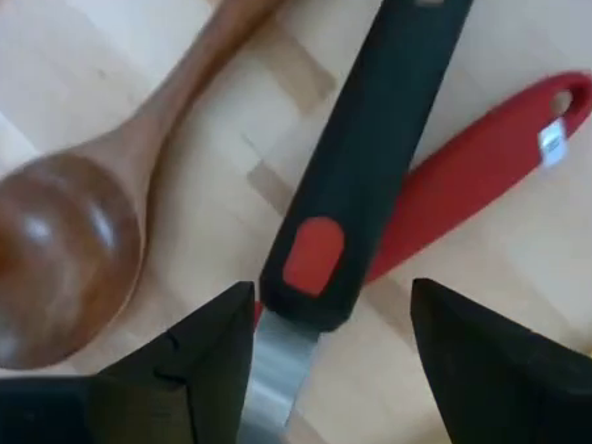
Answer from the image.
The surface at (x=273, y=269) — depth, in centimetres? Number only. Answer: 11.5
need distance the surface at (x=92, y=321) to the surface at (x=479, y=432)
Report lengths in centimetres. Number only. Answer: 11.0
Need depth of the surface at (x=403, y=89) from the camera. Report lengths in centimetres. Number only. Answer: 11.5
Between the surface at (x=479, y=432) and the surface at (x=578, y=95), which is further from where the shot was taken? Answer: surface at (x=578, y=95)
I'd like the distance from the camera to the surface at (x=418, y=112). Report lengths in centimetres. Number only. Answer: 11.5
